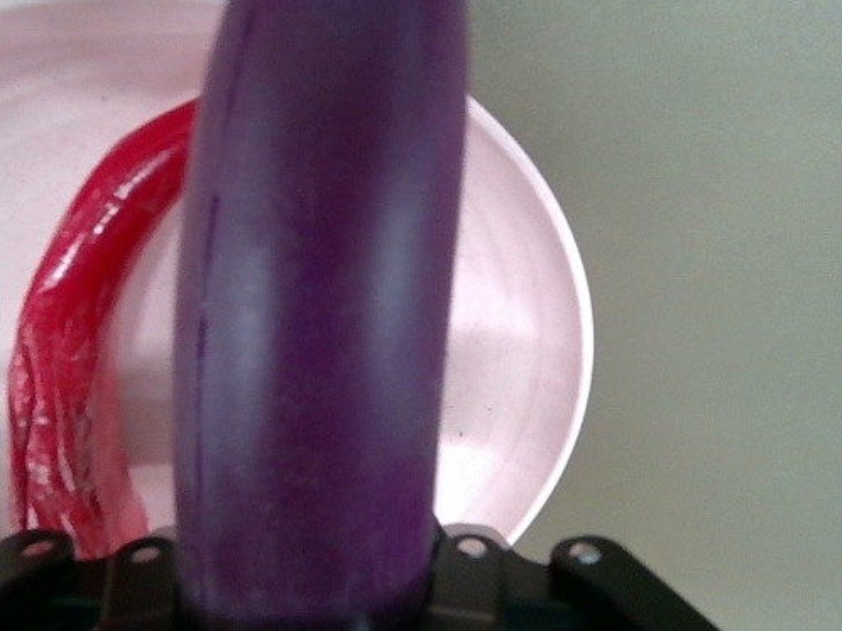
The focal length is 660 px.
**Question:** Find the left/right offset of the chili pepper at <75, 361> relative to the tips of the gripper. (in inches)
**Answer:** left 2.4 inches

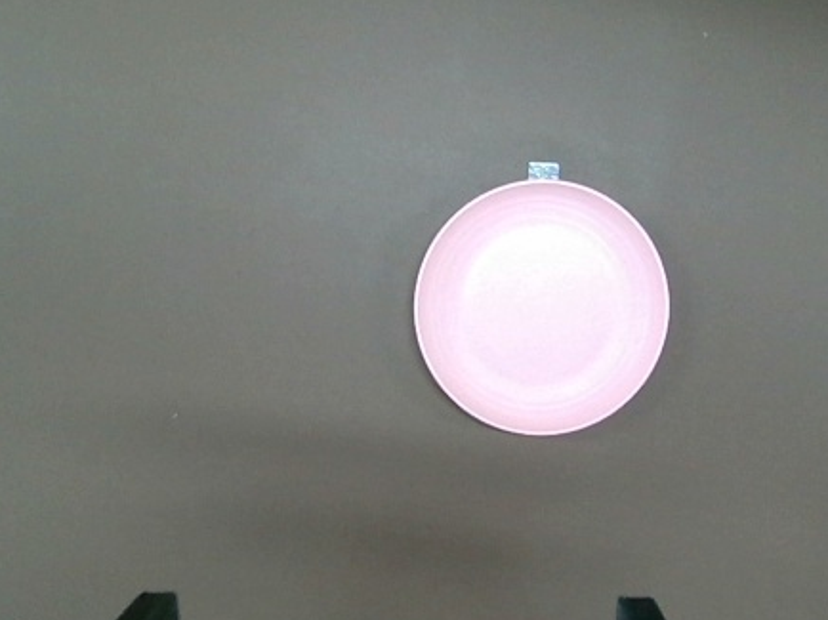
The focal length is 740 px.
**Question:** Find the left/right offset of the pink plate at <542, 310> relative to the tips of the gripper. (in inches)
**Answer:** right 3.4 inches

